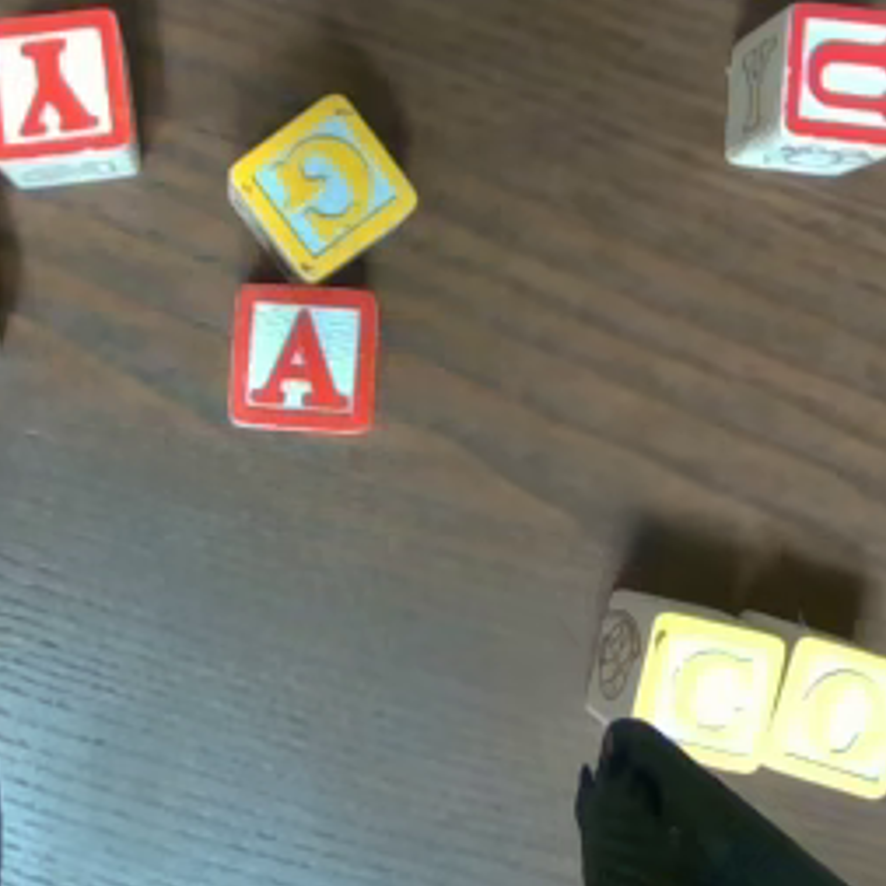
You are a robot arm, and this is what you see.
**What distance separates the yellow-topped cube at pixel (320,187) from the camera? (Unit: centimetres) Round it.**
24 centimetres

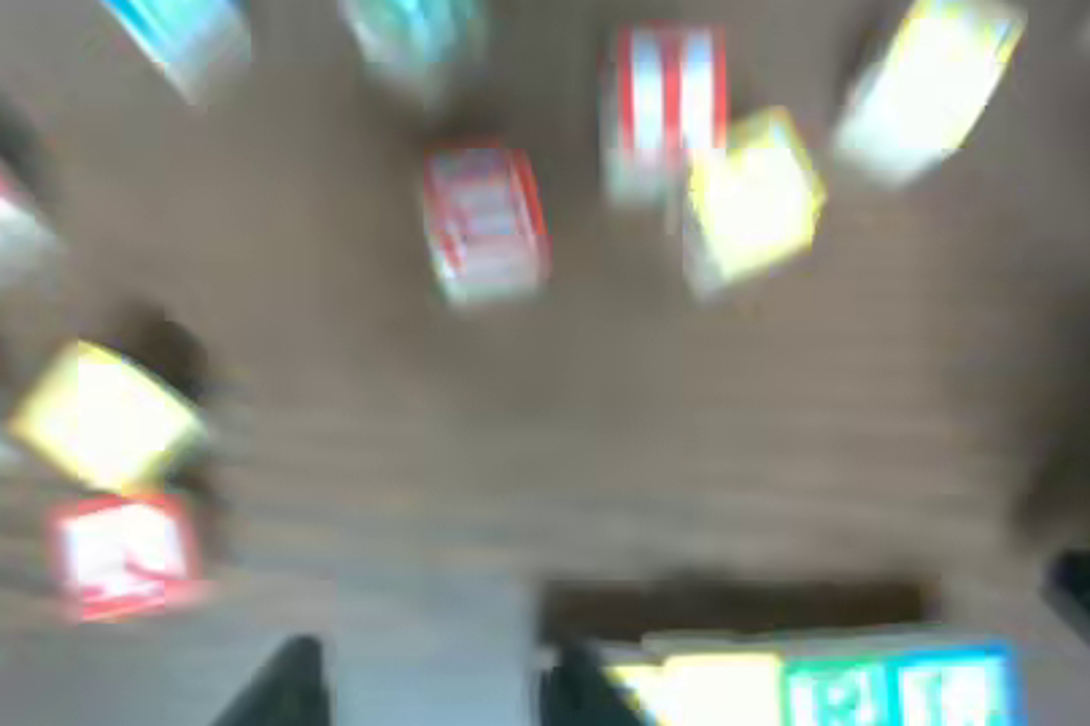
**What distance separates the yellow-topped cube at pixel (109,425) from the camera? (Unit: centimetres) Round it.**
23 centimetres

